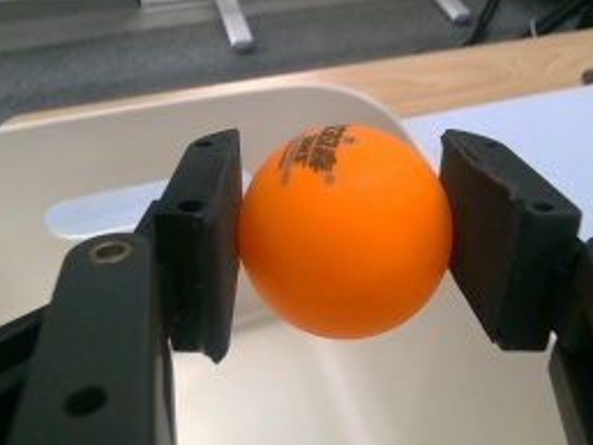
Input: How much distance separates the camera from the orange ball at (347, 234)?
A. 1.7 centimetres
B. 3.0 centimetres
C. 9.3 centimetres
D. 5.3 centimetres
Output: C
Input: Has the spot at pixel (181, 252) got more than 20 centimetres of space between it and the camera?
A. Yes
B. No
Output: B
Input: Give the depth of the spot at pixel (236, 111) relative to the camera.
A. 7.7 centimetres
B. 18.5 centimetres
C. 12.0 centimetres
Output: B
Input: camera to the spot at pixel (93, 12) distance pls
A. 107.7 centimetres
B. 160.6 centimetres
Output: B
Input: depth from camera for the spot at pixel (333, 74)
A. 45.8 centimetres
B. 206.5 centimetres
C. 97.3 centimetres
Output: A
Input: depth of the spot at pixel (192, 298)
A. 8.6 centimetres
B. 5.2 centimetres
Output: A
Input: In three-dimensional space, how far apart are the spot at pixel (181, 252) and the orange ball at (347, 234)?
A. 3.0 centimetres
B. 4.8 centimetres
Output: A
